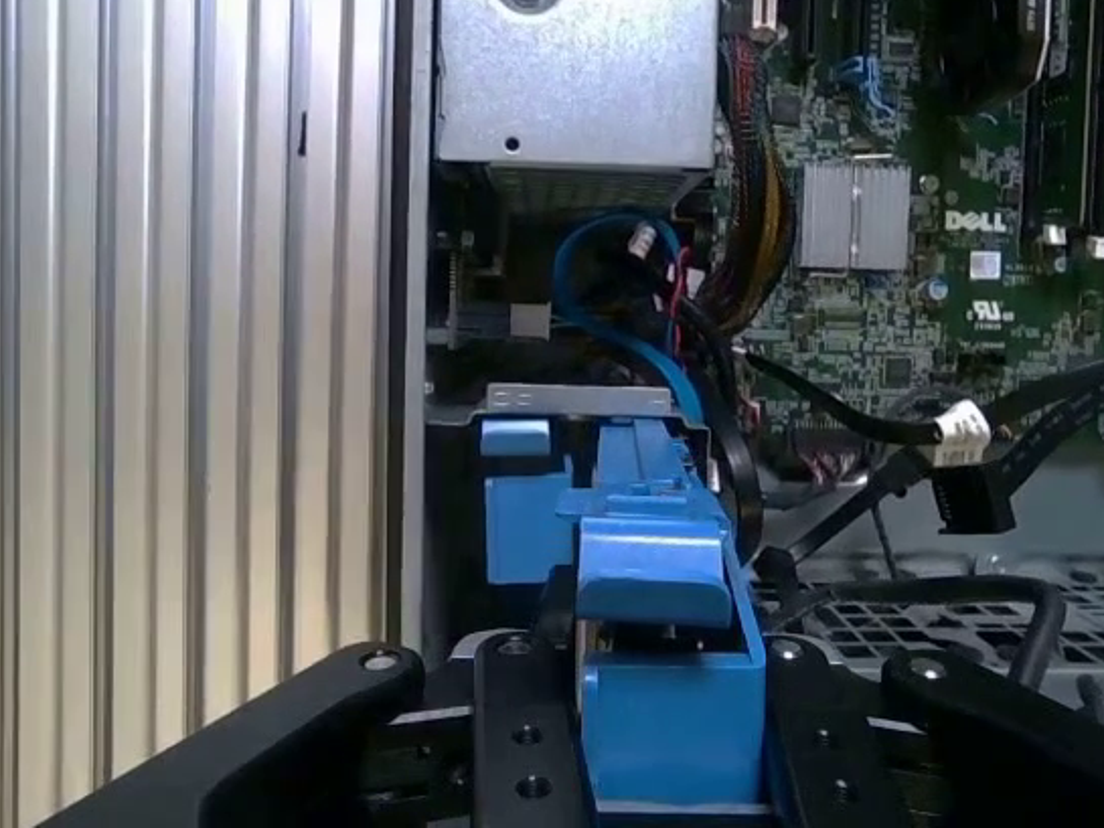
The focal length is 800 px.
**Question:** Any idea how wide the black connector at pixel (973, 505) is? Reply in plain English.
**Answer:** The true width of the black connector at pixel (973, 505) is 14 millimetres.

